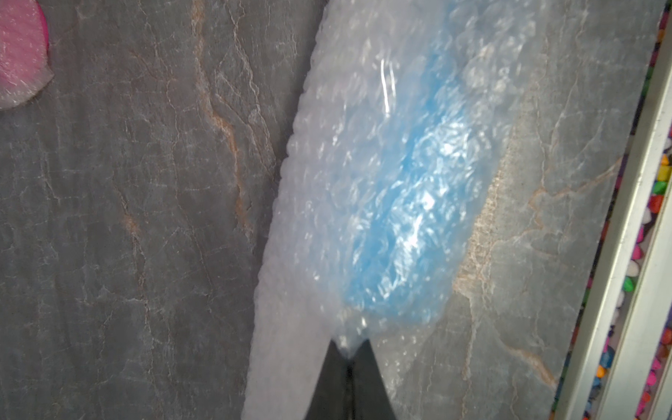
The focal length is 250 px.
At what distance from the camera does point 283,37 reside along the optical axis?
0.17m

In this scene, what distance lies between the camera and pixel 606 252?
157 mm

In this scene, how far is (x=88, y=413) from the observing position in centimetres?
24.5

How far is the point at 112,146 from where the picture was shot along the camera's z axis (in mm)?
208

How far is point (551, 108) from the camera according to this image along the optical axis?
14.9 centimetres

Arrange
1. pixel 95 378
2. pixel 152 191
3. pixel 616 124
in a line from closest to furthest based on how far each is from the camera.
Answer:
pixel 616 124
pixel 152 191
pixel 95 378

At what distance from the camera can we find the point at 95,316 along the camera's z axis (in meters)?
0.23

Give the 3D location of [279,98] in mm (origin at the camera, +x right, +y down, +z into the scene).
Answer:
(-40, -75, 179)

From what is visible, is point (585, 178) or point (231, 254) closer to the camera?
point (585, 178)

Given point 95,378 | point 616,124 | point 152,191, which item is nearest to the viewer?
point 616,124

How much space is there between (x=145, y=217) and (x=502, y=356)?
0.950 feet

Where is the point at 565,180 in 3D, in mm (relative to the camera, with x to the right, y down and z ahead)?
(145, -17, 152)

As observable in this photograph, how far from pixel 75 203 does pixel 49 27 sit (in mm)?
133

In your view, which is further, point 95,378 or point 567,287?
point 95,378

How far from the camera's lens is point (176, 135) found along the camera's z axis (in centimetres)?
19.7

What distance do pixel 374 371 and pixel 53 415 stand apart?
366 millimetres

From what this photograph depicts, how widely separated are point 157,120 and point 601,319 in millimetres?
346

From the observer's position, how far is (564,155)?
0.494ft

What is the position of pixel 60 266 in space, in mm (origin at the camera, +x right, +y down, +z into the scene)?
(-246, 47, 231)

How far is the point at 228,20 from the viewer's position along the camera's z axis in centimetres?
17.9

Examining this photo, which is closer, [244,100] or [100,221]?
[244,100]

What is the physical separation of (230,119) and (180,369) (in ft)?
0.66

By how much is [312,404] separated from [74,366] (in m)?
0.31
